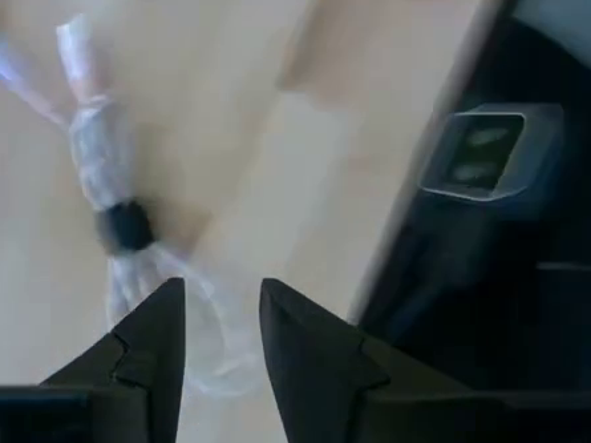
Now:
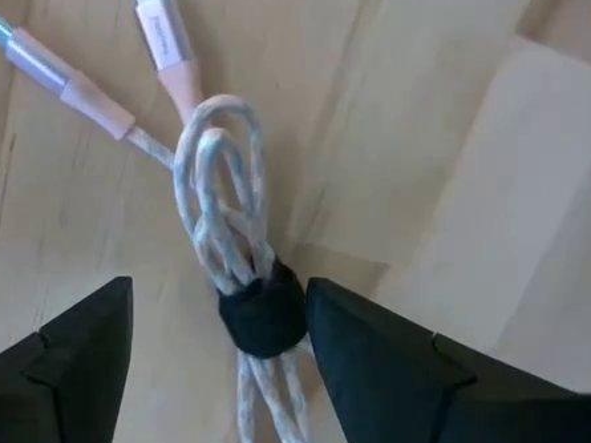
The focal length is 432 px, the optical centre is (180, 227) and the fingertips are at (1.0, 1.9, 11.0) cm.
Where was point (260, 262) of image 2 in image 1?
[123, 197]
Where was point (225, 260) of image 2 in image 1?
[100, 191]
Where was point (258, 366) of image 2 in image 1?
[120, 266]
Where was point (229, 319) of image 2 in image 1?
[101, 231]
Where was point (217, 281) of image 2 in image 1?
[94, 204]
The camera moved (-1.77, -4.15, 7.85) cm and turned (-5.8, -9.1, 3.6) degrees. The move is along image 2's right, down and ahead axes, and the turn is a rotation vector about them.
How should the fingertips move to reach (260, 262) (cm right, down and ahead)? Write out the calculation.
Same point in image 1: (123, 197)
Lens distortion: small
With the camera's turn undone = (123, 197) rotated by (5.8, 9.1, -3.6) degrees = (189, 154)
Parallax in y = 154 - 262 = -108 px
Pixels from centre = 154 - 227 = -73 px
Depth = (focal length × move down - pixels from centre × move ahead) / parallax = (432 × (-4.15) - (-73) × 7.85) / (-108) = (-1792.8 - (-573.05)) / (-108) = -1219.75 / (-108) = 11.3 cm
Right of the camera = (x - centre x) × depth / focal length = (260 - 180) × 11.3 / 432 = 2.1 cm
Down from the camera = (y - centre y) × depth / focal length = (262 - 227) × 11.3 / 432 = 0.9 cm
Offset = (right, down, depth) - fingertips = (2.1, 0.9, 11.3) - (1.0, 1.9, 11.0) = (1.1, -1.0, 0.3) cm
Would the fingertips close on that exact spot? maybe
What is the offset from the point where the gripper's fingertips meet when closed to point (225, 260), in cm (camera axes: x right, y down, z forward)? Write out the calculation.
Same point in image 1: (100, 191)
Lens distortion: small
With the camera's turn undone = (100, 191) rotated by (5.8, 9.1, -3.6) degrees = (165, 150)
Parallax in y = 150 - 260 = -110 px
Pixels from centre = 150 - 227 = -77 px
Depth = (focal length × move down - pixels from centre × move ahead) / parallax = (432 × (-4.15) - (-77) × 7.85) / (-110) = (-1792.8 - (-604.45)) / (-110) = -1188.35 / (-110) = 10.8 cm
Right of the camera = (x - centre x) × depth / focal length = (225 - 180) × 10.8 / 432 = 1.1 cm
Down from the camera = (y - centre y) × depth / focal length = (260 - 227) × 10.8 / 432 = 0.8 cm
Offset = (right, down, depth) - fingertips = (1.1, 0.8, 10.8) - (1.0, 1.9, 11.0) = (0.1, -1.1, -0.2) cm
Would the fingertips close on that exact spot? maybe
